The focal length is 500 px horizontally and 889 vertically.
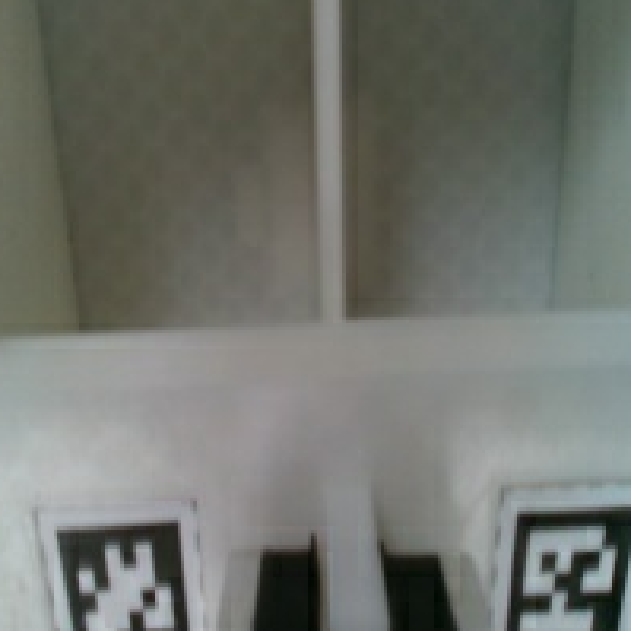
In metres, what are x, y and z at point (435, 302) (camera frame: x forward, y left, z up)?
(0.134, -0.032, 0.002)

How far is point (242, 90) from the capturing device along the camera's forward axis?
121 mm

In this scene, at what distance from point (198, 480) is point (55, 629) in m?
0.027

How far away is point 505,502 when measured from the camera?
0.242 feet

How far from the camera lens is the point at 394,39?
0.120 meters

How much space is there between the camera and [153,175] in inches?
4.93

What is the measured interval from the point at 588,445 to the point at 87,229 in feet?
0.374

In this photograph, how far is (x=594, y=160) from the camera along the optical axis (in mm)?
113

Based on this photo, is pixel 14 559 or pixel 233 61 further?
pixel 233 61

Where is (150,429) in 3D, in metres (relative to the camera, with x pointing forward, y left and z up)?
(0.070, 0.023, -0.009)

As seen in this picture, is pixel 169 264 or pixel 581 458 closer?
pixel 581 458

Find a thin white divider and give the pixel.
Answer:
(328, 160)

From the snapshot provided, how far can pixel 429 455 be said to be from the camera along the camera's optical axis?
0.072 meters

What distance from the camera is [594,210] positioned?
0.114 metres

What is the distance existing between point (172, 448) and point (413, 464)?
0.034m

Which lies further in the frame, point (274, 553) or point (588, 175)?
point (588, 175)

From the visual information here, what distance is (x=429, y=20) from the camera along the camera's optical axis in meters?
0.119
